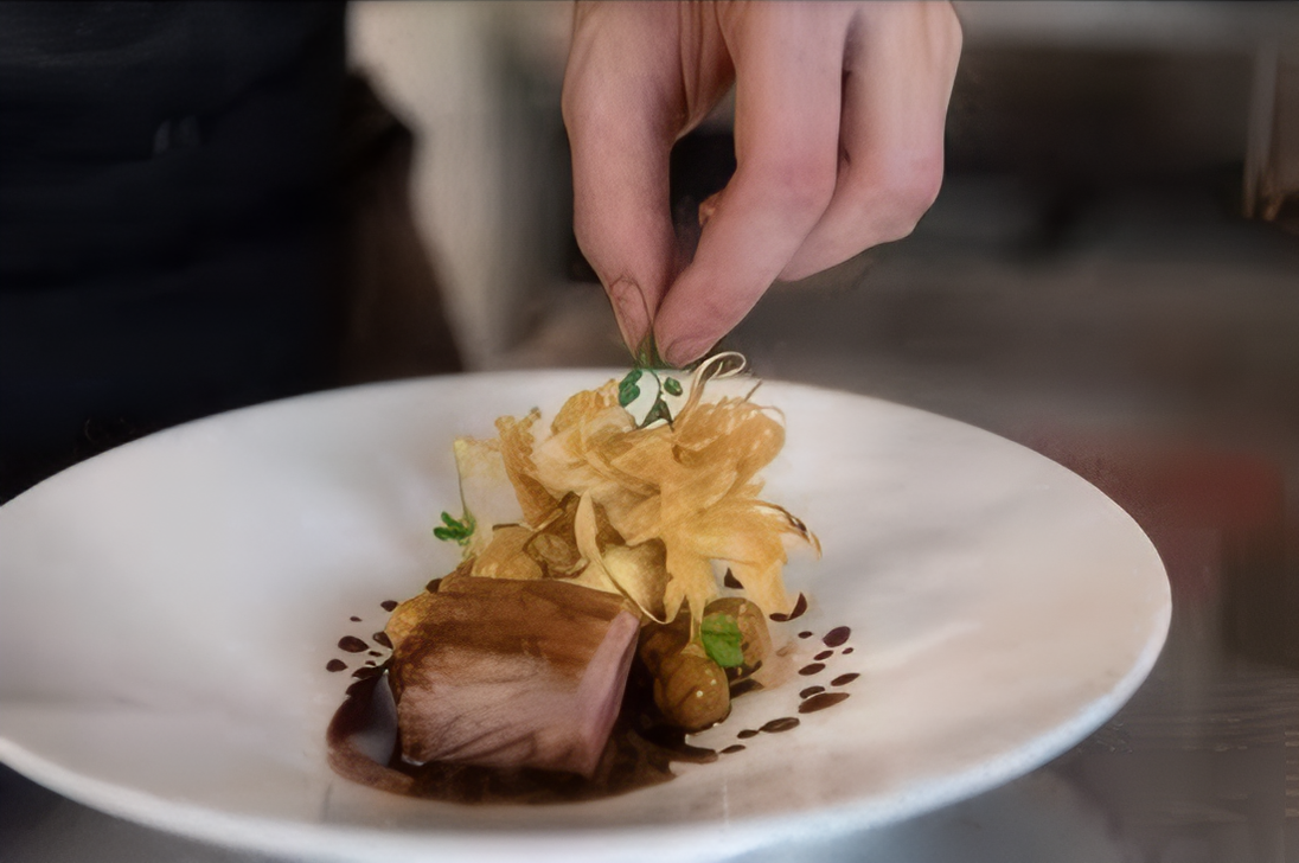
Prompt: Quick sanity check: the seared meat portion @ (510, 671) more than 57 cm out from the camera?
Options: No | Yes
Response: No

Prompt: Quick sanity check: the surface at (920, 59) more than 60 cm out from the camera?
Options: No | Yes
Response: No

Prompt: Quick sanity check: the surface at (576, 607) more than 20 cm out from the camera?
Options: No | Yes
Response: Yes

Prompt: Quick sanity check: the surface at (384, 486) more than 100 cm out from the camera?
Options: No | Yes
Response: No

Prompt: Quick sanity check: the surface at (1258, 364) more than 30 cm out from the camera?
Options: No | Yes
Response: Yes

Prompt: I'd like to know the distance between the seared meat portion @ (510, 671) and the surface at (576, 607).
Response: 0.021 m

